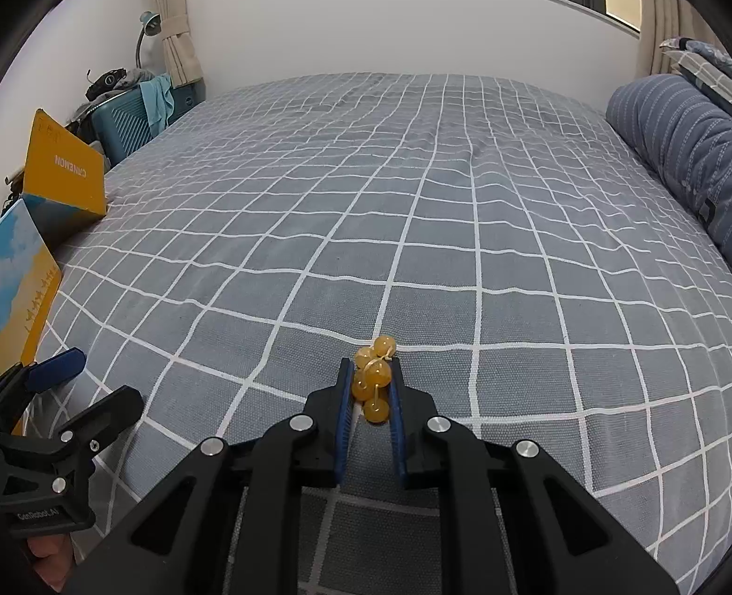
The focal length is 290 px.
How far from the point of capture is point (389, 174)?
273 millimetres

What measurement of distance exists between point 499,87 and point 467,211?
67.8 centimetres

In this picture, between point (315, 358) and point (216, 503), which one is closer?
point (216, 503)

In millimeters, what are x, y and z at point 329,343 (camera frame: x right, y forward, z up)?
(-17, 130, -21)

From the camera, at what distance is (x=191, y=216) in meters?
0.241

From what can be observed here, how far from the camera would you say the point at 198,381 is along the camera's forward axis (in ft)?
0.379

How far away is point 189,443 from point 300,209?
19.1cm

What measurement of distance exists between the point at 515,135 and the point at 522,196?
11.03 inches

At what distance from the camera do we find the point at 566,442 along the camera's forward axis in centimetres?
8.3

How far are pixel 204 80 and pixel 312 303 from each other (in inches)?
52.20

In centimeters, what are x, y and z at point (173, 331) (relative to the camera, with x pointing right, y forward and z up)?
(-11.1, 13.9, -1.9)

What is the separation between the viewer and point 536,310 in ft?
0.440

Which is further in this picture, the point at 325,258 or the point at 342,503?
the point at 325,258

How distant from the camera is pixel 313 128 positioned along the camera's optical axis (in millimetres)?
448

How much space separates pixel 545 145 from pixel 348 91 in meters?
0.515

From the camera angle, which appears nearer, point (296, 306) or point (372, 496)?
point (372, 496)

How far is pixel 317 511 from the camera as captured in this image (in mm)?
76

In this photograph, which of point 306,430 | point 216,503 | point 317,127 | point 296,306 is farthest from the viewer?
point 317,127

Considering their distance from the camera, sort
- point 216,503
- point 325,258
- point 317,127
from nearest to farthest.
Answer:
point 216,503, point 325,258, point 317,127

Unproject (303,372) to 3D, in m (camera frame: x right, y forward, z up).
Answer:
(-0.027, 0.119, -0.032)

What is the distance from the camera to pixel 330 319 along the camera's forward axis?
0.460 ft

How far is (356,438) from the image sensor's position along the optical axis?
0.097 metres

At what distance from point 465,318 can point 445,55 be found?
0.932m
